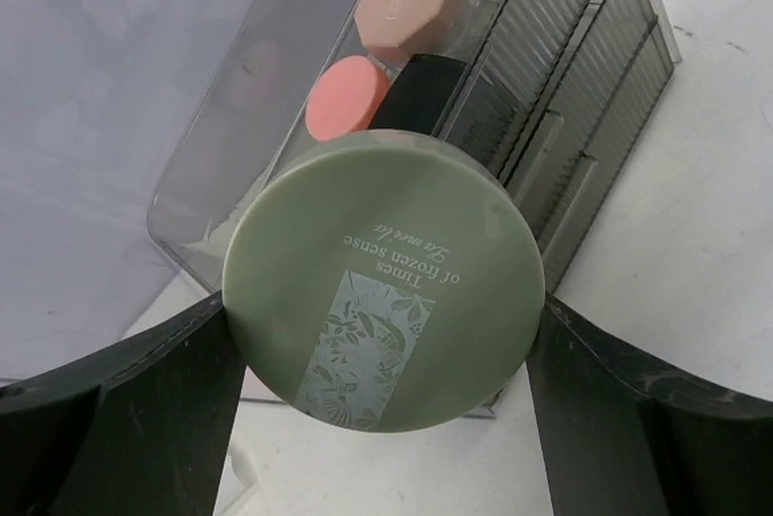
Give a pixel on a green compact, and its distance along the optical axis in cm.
x=383, y=283, 12.0 cm
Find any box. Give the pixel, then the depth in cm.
x=598, y=77, 26.1 cm
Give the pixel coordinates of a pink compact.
x=346, y=99
